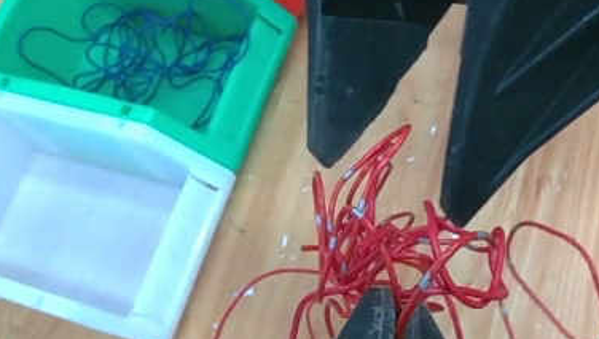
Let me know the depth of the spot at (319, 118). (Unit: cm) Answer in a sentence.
The camera is separated from the spot at (319, 118) by 22.4 centimeters.
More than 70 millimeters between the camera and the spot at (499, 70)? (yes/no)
Yes.
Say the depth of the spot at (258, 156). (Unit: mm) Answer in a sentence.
The distance from the camera to the spot at (258, 156) is 494 millimeters.
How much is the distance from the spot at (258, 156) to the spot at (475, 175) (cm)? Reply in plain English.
Straight-line distance, the spot at (258, 156) to the spot at (475, 175): 32.5 centimeters.
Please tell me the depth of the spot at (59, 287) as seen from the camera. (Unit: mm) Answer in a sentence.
The estimated depth of the spot at (59, 287) from the camera is 487 millimeters.
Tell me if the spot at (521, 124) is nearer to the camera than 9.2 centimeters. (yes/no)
No.
